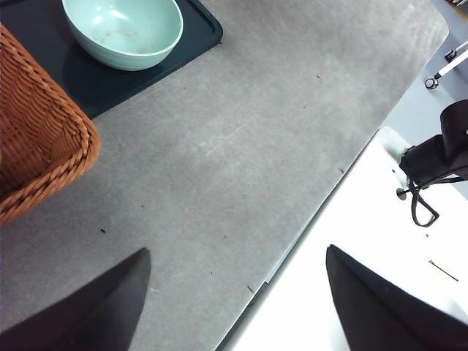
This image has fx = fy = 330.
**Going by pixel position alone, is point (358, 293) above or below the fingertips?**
In the frame, point (358, 293) is below the fingertips.

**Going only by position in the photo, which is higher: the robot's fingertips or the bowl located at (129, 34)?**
In the photo, the bowl located at (129, 34) appears higher than the robot's fingertips.

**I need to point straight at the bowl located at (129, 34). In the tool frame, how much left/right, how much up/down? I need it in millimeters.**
You'd move 135 millimeters left and 90 millimeters up.

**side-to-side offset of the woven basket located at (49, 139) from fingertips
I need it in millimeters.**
Probably 171 millimeters left.

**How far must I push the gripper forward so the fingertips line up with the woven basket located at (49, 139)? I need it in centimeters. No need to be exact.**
Looks like 19 centimeters.

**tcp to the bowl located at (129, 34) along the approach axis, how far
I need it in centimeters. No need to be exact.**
Around 33 centimeters forward.

